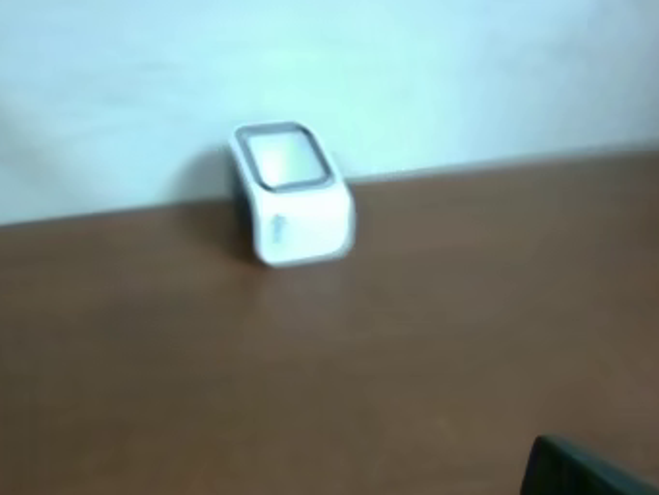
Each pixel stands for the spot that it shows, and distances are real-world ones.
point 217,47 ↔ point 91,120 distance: 14 centimetres
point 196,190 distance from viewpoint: 66 centimetres
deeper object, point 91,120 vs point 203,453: point 91,120
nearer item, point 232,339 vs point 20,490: point 20,490
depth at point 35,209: 60 centimetres
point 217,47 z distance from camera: 59 centimetres
